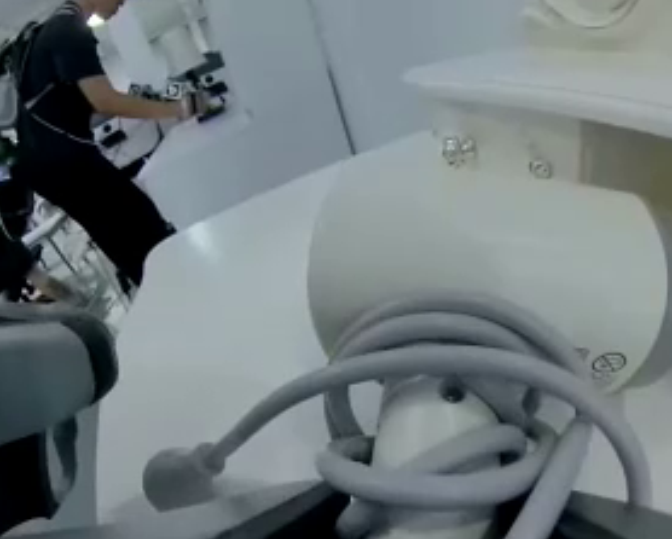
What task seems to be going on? Possibly handling a coiled cable
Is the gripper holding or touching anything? It isn't clear that the gripper is holding anything, though a coiled grey cable is right by it.
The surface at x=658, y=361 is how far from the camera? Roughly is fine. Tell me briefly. Roughly 0.08 meters from the viewpoint.
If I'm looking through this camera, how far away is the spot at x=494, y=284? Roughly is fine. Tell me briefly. I'd say 0.09 meters.
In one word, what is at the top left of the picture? Person
